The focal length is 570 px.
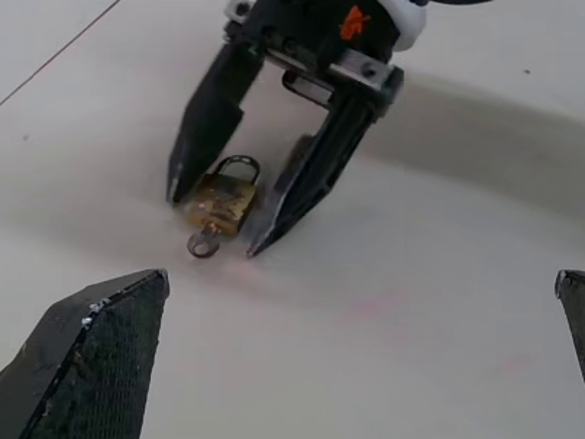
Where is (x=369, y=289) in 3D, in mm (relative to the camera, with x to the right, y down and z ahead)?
(29, 26, 212)

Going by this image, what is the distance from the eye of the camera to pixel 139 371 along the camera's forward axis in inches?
3.40

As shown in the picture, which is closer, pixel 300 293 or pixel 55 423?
pixel 55 423

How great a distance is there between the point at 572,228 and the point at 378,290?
3.63 inches

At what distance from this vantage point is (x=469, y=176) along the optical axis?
0.829 feet

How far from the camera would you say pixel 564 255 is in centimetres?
22.5

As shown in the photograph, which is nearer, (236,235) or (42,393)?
(42,393)

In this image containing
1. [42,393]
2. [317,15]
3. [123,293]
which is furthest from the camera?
[317,15]

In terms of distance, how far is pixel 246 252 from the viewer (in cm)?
22.1

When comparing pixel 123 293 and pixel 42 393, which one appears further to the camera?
pixel 123 293

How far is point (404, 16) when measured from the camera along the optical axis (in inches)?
8.43

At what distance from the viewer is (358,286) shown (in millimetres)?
212

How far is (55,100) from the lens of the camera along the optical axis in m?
0.273

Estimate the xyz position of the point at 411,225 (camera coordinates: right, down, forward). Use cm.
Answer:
(4.9, 0.2, 23.2)

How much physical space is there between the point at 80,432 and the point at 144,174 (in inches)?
7.35

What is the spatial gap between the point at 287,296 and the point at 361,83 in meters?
0.081

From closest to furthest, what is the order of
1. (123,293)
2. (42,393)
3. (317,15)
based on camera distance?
(42,393) → (123,293) → (317,15)

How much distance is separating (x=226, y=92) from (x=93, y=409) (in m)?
0.175

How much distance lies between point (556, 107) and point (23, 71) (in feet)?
0.879

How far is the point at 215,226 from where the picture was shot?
8.89 inches

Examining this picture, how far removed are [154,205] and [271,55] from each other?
0.075 metres

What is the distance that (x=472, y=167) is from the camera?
25.6 cm

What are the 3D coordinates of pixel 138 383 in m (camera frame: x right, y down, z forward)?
(-0.023, 0.025, 0.085)
